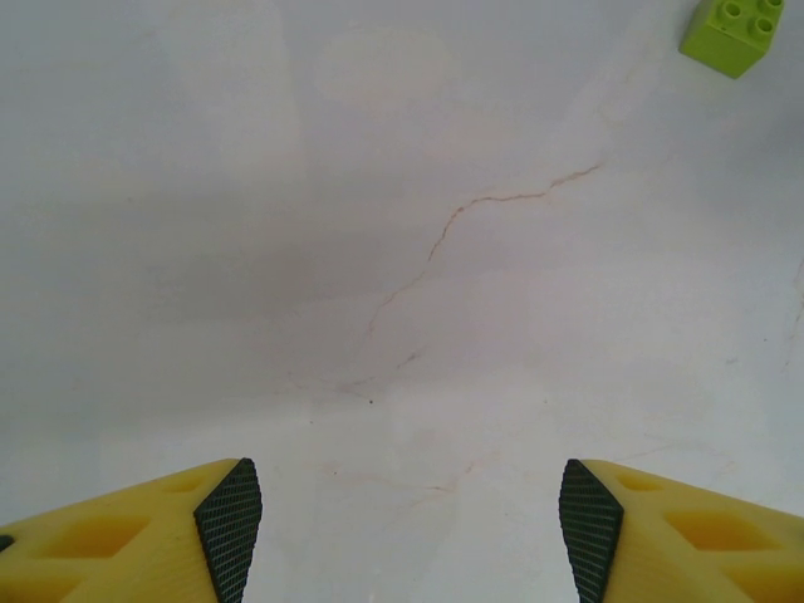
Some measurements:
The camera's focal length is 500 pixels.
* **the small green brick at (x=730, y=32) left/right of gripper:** right
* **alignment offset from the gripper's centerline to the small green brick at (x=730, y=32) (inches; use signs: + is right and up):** (6, 3)
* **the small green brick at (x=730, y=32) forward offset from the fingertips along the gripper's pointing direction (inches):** 7
